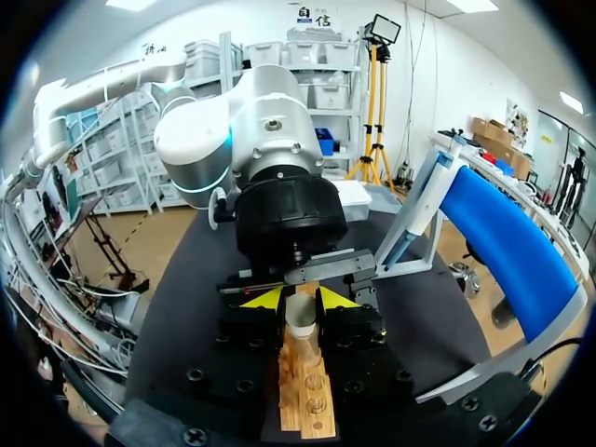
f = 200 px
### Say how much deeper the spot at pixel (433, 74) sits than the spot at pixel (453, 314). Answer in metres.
1.32 m

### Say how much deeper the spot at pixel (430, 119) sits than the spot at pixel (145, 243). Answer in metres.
0.41 m

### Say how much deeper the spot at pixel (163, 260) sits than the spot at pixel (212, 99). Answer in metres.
1.20 m

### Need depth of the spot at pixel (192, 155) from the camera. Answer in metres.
0.19 m

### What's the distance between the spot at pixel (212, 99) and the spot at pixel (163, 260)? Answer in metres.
1.72 m

